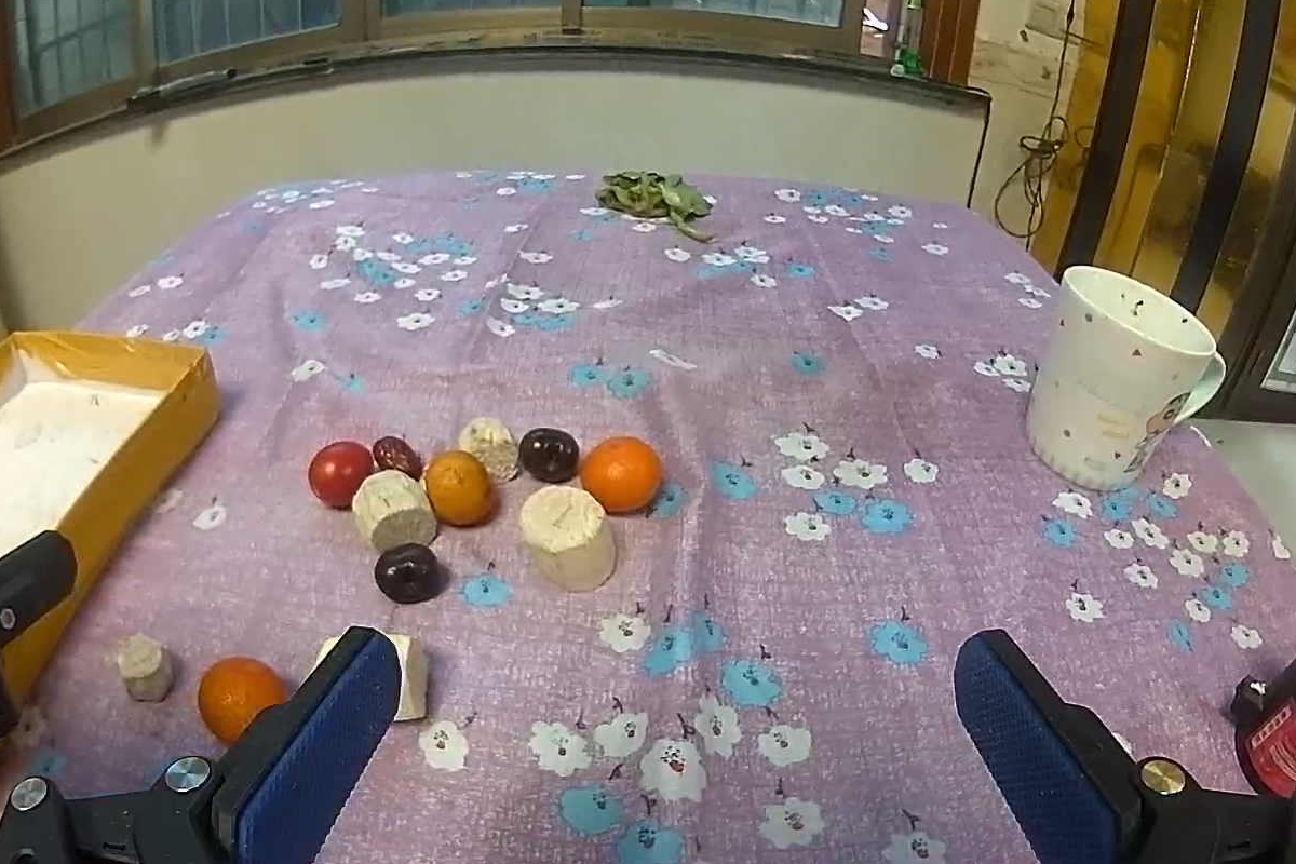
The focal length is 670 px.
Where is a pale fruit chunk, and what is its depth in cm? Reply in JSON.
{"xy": [562, 526], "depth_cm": 25.1}
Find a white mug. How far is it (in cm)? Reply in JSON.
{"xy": [1132, 365], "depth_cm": 27.5}
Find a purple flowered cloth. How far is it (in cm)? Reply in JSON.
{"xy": [693, 852], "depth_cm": 17.0}
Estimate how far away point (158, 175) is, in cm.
114.3
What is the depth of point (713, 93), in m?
1.206
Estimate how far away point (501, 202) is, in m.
0.625
